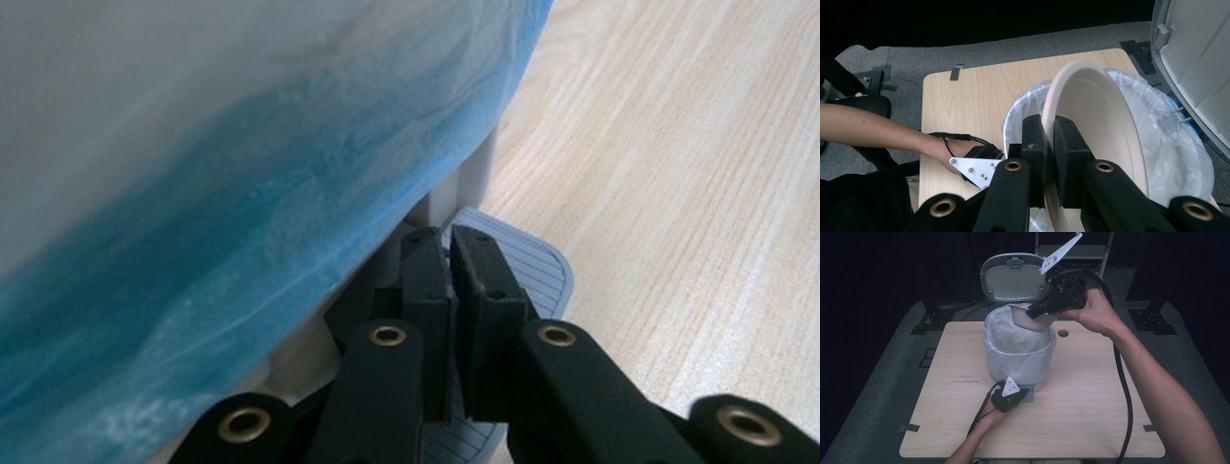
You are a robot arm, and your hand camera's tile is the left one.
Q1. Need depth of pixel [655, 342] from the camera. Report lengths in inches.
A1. ~4.5 in

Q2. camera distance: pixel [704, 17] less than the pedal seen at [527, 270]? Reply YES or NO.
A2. NO

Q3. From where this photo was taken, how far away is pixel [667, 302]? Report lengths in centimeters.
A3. ~12.1 cm

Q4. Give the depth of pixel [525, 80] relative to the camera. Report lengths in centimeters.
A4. ~18.5 cm

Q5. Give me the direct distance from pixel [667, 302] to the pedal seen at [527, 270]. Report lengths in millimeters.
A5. ~40 mm

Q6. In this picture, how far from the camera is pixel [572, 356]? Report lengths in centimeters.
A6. ~6.0 cm

